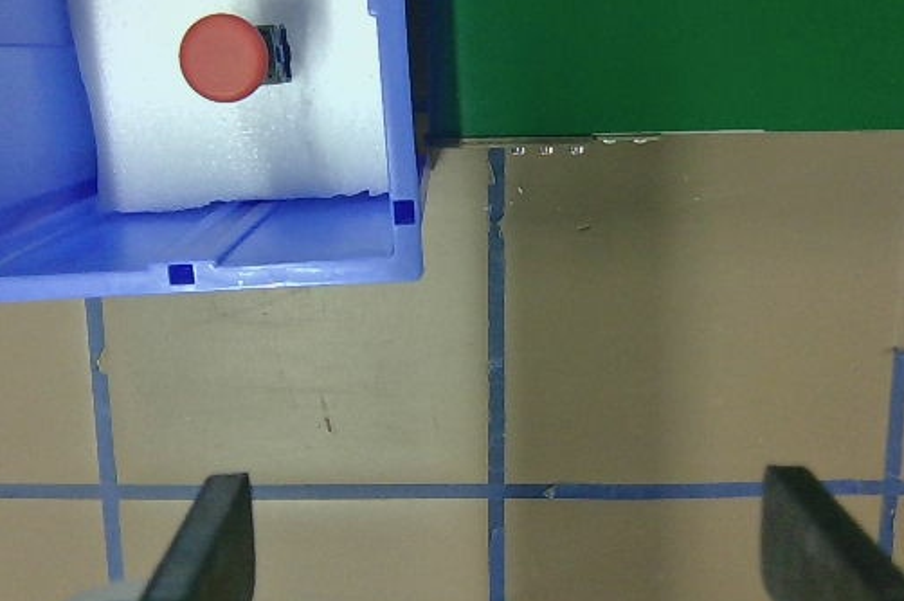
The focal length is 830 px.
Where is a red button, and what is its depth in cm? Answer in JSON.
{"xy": [224, 60], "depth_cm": 36.1}
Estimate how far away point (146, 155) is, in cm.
44.8
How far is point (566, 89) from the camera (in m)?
0.399
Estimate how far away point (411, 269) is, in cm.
34.6
